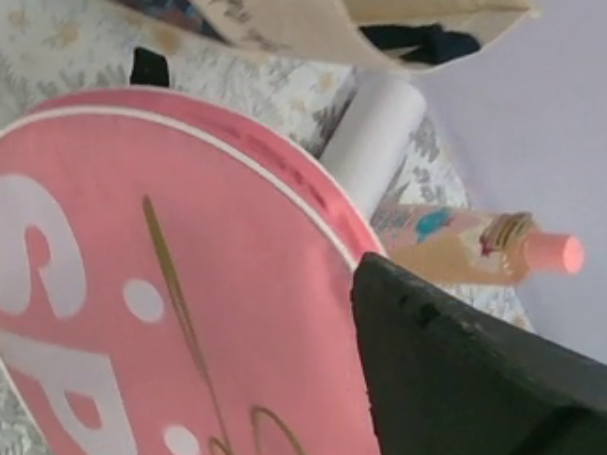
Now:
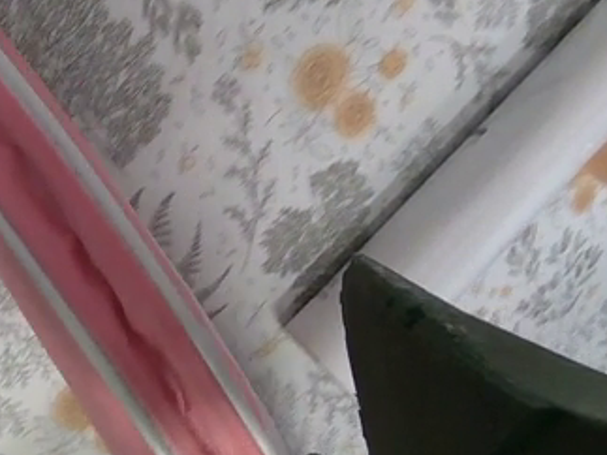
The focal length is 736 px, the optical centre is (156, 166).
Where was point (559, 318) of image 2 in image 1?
hidden
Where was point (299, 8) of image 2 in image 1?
hidden
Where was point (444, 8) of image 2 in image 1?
hidden
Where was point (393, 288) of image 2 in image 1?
on the gripper
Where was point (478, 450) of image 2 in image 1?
on the gripper
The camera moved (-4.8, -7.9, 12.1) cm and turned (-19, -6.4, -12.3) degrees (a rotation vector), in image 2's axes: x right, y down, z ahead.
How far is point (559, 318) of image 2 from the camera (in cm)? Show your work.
Match in image 1: hidden, so can't triangulate
Depth ≈ 66.0 cm
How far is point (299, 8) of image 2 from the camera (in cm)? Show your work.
Match in image 1: hidden, so can't triangulate
Depth ≈ 40.1 cm
